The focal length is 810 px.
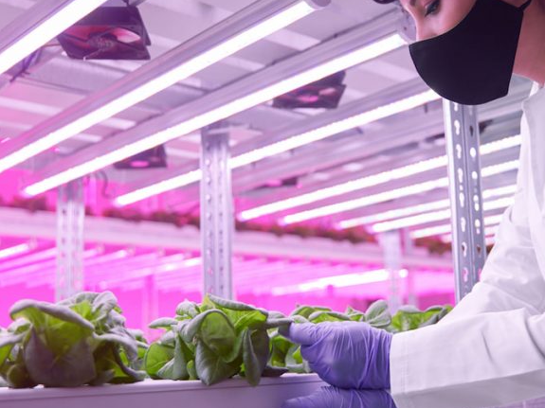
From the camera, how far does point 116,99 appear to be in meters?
3.14

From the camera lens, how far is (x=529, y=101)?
1622 millimetres

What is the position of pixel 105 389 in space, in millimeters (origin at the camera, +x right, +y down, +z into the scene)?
(-285, 318, 1422)

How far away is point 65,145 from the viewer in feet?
17.7

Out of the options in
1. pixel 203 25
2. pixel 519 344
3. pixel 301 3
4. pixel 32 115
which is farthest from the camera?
pixel 32 115

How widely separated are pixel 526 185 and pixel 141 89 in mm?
1669

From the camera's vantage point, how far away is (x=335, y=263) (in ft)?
26.8

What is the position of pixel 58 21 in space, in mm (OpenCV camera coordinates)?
(-617, -529, 2395)

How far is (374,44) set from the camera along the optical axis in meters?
2.65

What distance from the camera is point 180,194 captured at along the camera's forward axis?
6631mm

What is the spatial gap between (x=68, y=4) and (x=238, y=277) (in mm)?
6626

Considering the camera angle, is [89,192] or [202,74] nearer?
[202,74]

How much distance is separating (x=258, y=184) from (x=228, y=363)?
4266mm

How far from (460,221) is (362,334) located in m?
0.83

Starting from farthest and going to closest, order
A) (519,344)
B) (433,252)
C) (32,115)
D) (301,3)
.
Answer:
(433,252), (32,115), (301,3), (519,344)

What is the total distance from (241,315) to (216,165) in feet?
8.29

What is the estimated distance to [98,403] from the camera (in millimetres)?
1404

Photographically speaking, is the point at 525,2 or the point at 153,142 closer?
the point at 525,2

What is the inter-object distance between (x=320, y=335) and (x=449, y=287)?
9335 millimetres

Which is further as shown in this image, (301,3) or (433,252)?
(433,252)

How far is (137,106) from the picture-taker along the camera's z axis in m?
4.42

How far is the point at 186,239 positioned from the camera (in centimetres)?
671

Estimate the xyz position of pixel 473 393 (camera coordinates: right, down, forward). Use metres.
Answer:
(0.35, 0.33, 1.42)
